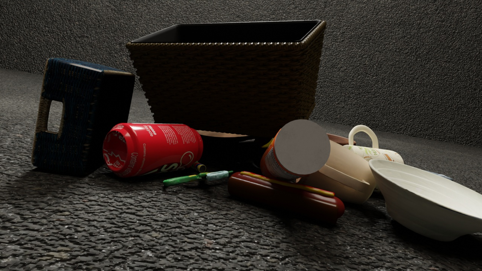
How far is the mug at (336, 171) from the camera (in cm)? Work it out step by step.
Edge pixels: (297, 179), (375, 185)
True size ~ 11.8 cm
Apparent size = sqrt((375 - 297)**2 + (185 - 179)**2) = 78 px
Focal length ~ 350 px
Distance from the camera = focal length * true size / apparent size = 350 * 11.8 / 78 = 52.9 cm
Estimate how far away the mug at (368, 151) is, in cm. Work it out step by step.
Edge pixels: (350, 131), (403, 163)
True size ~ 11.2 cm
Apparent size = sqrt((403 - 350)**2 + (163 - 131)**2) = 62 px
Distance from the camera = focal length * true size / apparent size = 350 * 11.2 / 62 = 63.2 cm
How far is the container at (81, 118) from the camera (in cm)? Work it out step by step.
Edge pixels: (91, 62), (73, 175)
True size ~ 17.2 cm
Apparent size = sqrt((91 - 73)**2 + (175 - 62)**2) = 114 px
Distance from the camera = focal length * true size / apparent size = 350 * 17.2 / 114 = 52.8 cm
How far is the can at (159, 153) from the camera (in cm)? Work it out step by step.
Edge pixels: (102, 150), (202, 150)
True size ~ 15.0 cm
Apparent size = 202 - 102 = 100 px
Distance from the camera = focal length * true size / apparent size = 350 * 15.0 / 100 = 52.5 cm
